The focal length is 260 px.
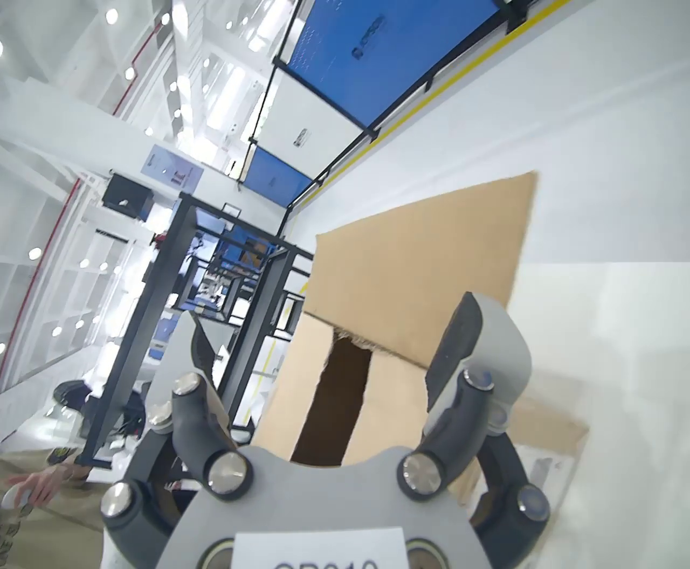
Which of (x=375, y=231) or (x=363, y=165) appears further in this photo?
(x=363, y=165)

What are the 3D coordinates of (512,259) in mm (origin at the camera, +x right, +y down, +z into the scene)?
(88, -13, 128)

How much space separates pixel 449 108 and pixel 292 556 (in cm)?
223.1

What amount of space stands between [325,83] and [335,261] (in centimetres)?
277.0

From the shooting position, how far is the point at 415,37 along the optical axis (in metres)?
1.74

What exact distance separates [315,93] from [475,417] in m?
3.05

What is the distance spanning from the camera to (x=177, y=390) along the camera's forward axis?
78 mm

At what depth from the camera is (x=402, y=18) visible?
164.0 centimetres

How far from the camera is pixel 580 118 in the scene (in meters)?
0.92

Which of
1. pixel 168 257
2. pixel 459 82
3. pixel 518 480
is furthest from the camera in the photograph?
pixel 459 82

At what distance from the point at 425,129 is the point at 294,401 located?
216.6cm

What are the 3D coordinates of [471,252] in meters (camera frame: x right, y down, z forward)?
(0.079, -0.019, 0.151)

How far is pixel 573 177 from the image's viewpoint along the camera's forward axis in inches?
34.98

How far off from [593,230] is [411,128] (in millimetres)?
1710

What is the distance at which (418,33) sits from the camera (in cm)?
170.4

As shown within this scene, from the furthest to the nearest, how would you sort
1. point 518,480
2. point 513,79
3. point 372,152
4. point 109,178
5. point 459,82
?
point 109,178
point 372,152
point 459,82
point 513,79
point 518,480

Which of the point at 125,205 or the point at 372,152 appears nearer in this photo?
the point at 372,152

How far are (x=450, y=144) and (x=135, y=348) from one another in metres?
1.86

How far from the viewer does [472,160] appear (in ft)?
4.50

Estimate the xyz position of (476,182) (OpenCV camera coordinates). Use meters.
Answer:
(0.709, -0.529, 1.297)

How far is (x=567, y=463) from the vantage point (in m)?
0.20

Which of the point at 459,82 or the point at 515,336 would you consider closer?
the point at 515,336

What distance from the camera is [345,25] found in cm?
180.2
